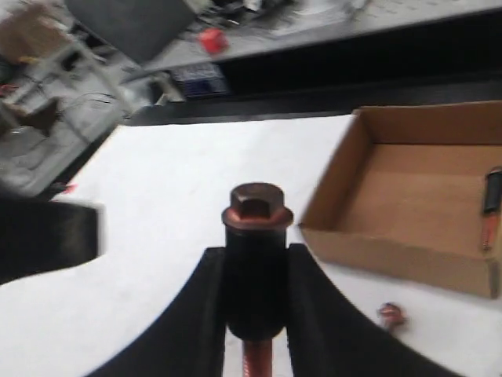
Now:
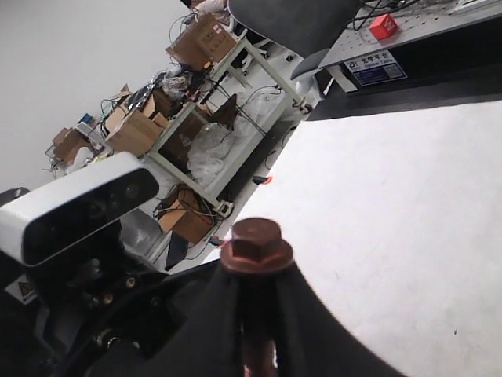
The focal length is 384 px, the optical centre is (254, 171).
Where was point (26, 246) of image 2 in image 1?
moved
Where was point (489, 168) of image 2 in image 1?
[288, 179]
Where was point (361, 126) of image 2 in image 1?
[180, 135]
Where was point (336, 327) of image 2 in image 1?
on the gripper
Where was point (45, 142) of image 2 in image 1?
out of view
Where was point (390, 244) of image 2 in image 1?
[192, 254]
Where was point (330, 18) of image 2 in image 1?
[166, 32]
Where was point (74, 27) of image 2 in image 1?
out of view
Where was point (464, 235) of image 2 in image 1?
hidden
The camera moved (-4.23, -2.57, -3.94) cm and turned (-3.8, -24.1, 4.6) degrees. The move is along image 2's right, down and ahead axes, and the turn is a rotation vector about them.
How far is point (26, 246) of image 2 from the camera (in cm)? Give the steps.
Same point in image 1: it moved, so can't triangulate
Estimated depth ≈ 17.7 cm
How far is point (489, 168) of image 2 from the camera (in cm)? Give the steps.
Same point in image 1: (288, 179)
Lens distortion: small
With the camera's turn undone = (288, 179) rotated by (3.8, 24.1, -4.6) degrees = (468, 142)
Parallax in y = 142 - 168 = -26 px
Pixels from centre = 142 - 171 = -29 px
Depth = (focal length × move down - pixels from centre × move ahead) / parallax = (384 × (-2.57) - (-29) × (-3.94)) / (-26) = (-986.88 - 114.26) / (-26) = -1101.14 / (-26) = 42.4 cm
